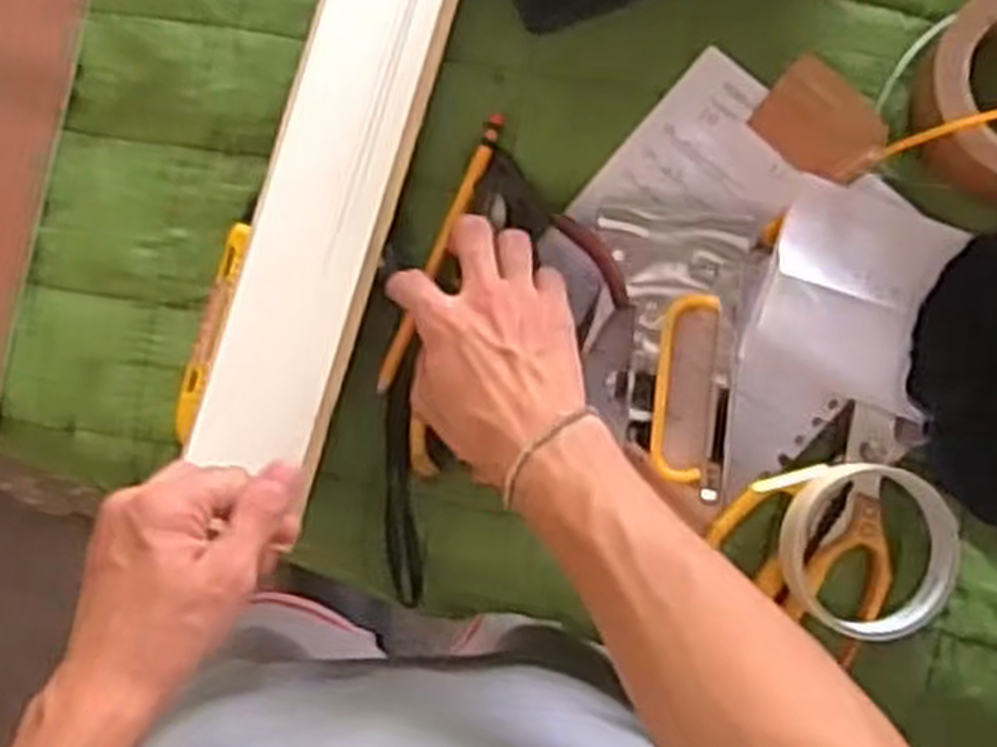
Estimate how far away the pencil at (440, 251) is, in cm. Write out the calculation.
Opposite edges: (498, 114), (376, 391)
Physical span across the view ≈ 16.3 cm
Apparent span = √((498 − 376)² + (391 − 114)²) = 303 px
Focal length ≈ 1140 px
Depth = focal length × physical span ÷ apparent span = 1140 × 16.3 ÷ 303 = 61.3 cm
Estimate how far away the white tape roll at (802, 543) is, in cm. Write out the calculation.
Opposite edges: (777, 553), (961, 553)
Physical span across the view ≈ 9.1 cm
Apparent span = 961 − 777 = 184 px
Depth = focal length × physical span ÷ apparent span = 1140 × 9.1 ÷ 184 = 56.4 cm
